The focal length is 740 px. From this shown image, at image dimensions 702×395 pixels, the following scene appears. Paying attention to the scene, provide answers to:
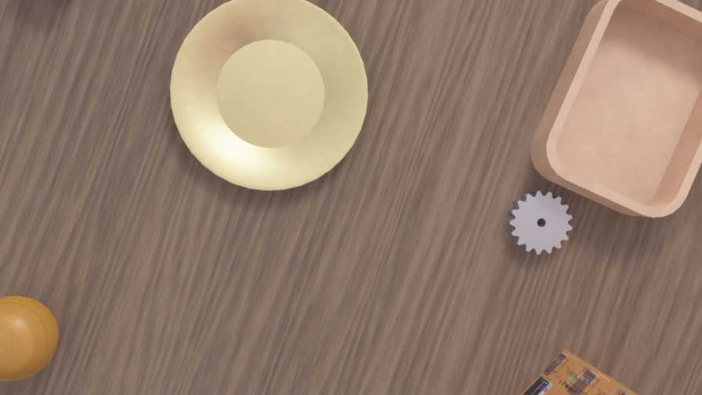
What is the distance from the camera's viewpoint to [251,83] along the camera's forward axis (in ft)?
1.933

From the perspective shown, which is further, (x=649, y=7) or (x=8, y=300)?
(x=649, y=7)

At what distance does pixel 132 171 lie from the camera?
589mm

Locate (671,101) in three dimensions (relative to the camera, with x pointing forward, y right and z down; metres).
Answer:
(0.612, 0.266, -0.079)

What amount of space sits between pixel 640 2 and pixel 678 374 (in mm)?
307

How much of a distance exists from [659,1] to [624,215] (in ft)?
0.567

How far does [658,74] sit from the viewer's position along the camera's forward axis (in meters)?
0.611

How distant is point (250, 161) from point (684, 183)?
0.339 meters

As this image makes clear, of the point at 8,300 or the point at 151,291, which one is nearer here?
the point at 8,300

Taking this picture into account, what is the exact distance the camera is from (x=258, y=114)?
1.936 ft

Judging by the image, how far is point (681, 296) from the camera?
618mm

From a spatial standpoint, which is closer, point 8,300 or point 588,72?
point 8,300

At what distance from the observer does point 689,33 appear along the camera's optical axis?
603mm

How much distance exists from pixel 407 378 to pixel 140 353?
0.216 metres

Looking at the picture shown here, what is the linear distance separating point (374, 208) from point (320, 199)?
0.044 metres

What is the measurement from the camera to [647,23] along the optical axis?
60.9cm

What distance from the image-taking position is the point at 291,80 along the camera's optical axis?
1.940 ft

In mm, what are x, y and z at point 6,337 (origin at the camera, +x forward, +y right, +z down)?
(529, -246, 100)

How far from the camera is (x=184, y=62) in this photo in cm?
57.5

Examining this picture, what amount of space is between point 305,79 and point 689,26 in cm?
31.0

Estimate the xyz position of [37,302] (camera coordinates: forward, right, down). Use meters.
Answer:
(0.559, -0.237, 0.080)
